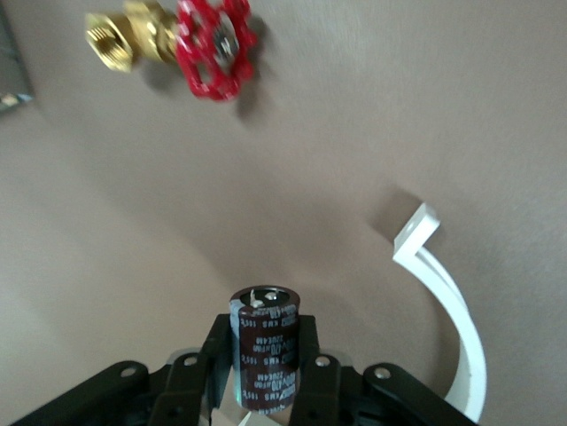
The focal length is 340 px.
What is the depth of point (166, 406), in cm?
8.8
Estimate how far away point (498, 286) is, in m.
0.173
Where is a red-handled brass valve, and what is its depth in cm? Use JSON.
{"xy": [209, 39], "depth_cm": 14.3}
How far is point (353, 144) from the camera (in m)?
0.176
